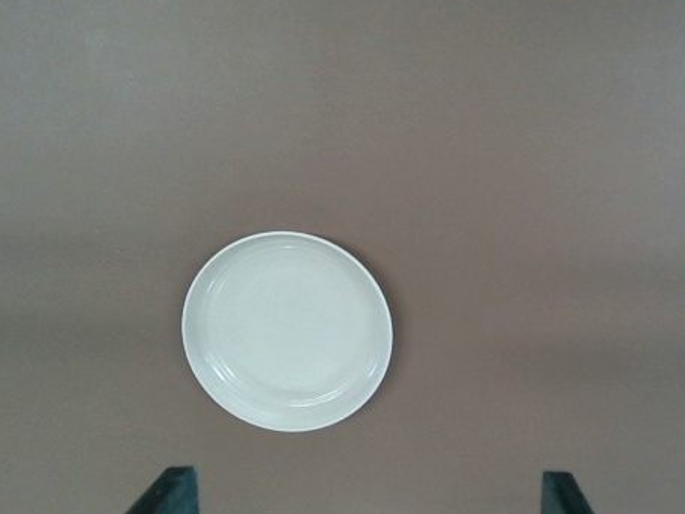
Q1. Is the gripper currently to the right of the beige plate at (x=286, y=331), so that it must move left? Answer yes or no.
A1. yes

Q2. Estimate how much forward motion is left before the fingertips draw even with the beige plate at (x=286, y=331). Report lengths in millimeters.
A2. 407 mm.

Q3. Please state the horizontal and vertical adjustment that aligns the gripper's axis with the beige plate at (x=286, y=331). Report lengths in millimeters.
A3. Left 110 mm, down 47 mm.

